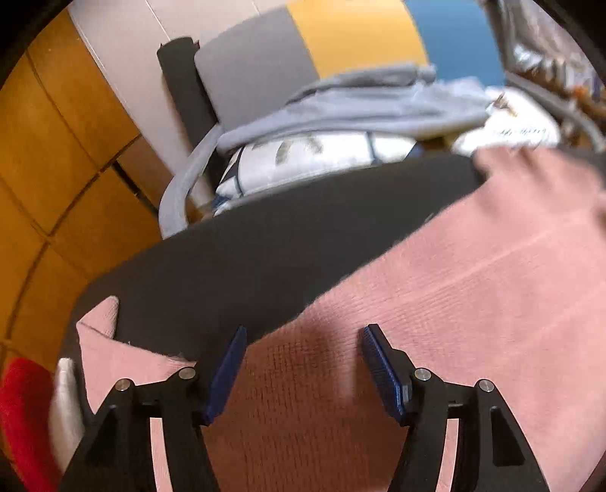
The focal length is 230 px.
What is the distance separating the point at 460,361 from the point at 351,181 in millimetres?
213

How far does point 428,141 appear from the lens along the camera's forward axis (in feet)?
1.483

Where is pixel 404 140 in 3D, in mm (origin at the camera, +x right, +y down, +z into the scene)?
(241, -291, 451)

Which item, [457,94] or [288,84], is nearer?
[457,94]

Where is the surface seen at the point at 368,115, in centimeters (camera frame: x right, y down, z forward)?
(16.1, -36.1, 46.3)

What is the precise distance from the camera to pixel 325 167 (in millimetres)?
490

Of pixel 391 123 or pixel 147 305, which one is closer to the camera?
pixel 147 305

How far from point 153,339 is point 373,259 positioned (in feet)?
0.806

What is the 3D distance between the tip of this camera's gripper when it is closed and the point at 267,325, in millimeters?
60

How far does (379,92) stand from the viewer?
0.486 meters

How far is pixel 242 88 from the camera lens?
23.67 inches

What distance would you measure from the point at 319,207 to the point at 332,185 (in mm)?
38

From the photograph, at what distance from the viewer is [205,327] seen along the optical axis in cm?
20.2

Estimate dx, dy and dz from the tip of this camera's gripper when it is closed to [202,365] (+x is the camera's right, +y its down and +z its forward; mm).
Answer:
(-39, 5, -50)

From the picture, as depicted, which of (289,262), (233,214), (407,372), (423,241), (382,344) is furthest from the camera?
(233,214)

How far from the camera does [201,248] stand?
0.272 metres

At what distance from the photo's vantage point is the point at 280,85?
59.1cm

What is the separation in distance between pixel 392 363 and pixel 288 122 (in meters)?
0.629

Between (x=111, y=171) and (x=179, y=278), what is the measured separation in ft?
2.731

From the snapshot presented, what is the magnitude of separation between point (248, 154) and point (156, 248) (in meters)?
0.376

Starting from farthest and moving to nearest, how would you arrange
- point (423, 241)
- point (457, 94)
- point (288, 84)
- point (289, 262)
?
1. point (288, 84)
2. point (457, 94)
3. point (289, 262)
4. point (423, 241)

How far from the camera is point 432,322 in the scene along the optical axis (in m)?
0.123

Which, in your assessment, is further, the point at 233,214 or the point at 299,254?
the point at 233,214

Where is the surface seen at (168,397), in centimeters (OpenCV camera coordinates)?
(-4.5, 4.5, 6.0)

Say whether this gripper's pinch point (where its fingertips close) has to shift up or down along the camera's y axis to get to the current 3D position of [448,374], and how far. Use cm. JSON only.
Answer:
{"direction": "down", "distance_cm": 2.7}

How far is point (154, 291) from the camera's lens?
26.3 cm

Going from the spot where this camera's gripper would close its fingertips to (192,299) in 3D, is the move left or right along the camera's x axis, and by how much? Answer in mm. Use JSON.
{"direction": "left", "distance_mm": 116}
